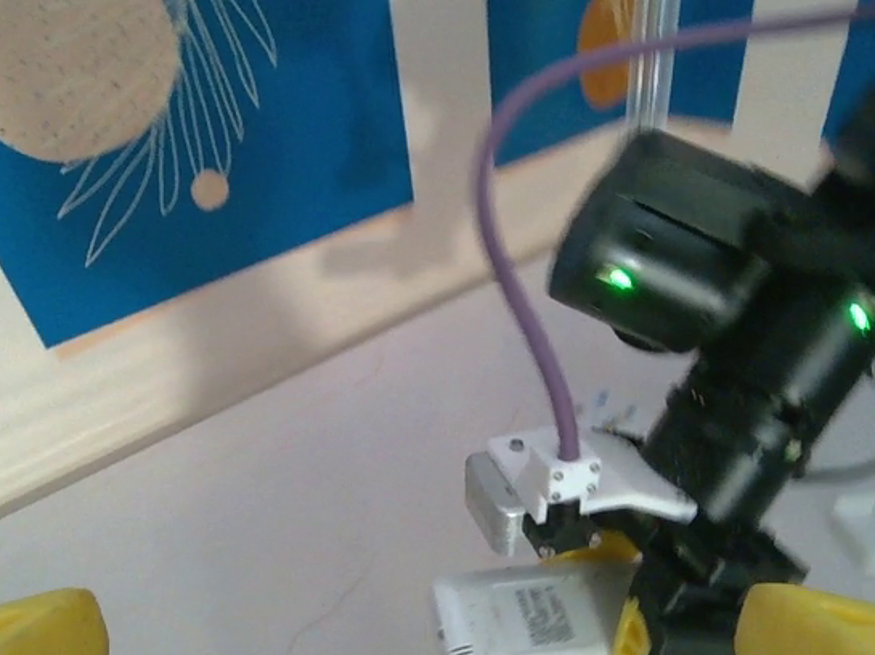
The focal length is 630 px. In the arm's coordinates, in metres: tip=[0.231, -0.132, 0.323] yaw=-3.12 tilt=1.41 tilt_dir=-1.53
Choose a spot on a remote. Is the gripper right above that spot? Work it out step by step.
Remote: pixel (530, 633)
Where the gripper would land: below the image
Offset right in the image ≈ 0.029 m
Offset up in the image ≈ 0.103 m
Image right, in the arm's axes = (cos(yaw), sin(yaw)) = (cos(-3.12), sin(-3.12)) = (-1.000, -0.022)
Image up, in the arm's axes = (-sin(yaw), cos(yaw)) = (0.022, -1.000)
Move = offset right · image right + offset up · image up = 0.029 · (-1.000, -0.022) + 0.103 · (0.022, -1.000) = (-0.027, -0.104) m
Target = tip + move = (0.231, -0.132) + (-0.027, -0.104) = (0.204, -0.236) m
Distance to move = √((-0.027)² + (-0.104)²) = 0.107 m
Lined up (within 0.02 m)? 0.107 ≥ 0.02, so no
